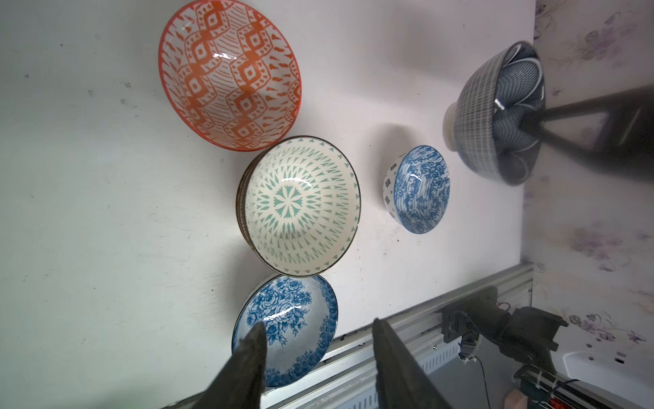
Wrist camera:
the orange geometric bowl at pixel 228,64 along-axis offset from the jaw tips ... 8.1 in.
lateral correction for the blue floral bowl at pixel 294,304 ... Left.
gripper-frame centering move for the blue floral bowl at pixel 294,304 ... 1.4 in left, then 6.1 in down.
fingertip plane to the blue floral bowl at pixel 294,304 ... 5.7 in.
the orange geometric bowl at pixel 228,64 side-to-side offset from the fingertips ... 3.8 in left.
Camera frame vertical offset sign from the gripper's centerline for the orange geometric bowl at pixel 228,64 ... Up.
